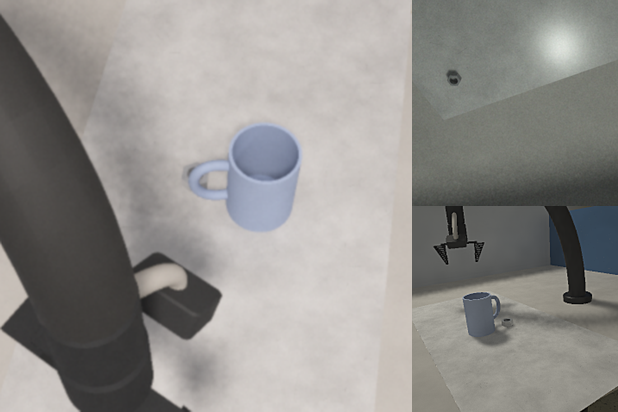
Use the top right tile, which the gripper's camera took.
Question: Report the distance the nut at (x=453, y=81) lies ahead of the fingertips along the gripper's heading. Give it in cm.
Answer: 13.5 cm.

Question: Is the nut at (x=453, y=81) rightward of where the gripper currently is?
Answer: no

